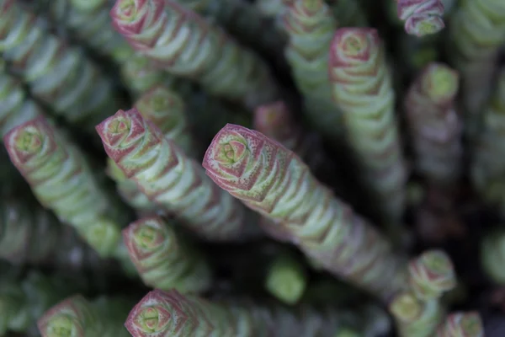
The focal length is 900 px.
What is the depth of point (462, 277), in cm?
25.1
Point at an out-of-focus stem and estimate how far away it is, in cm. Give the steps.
Pixel: (370, 115)
Opposite edges: (348, 28), (394, 221)
Apparent size = √((394 − 348)² + (221 − 28)²) = 198 px
Actual size ≈ 4.7 cm
Depth = focal length × actual size ÷ apparent size = 900 × 4.7 ÷ 198 = 21.4 cm
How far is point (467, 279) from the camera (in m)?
0.25
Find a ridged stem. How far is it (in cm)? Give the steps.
Pixel: (302, 208)
Opposite edges: (215, 137), (400, 287)
Apparent size = √((400 − 215)² + (287 − 137)²) = 238 px
Actual size ≈ 5.3 cm
Depth = focal length × actual size ÷ apparent size = 900 × 5.3 ÷ 238 = 20.0 cm
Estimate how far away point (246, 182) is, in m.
0.18
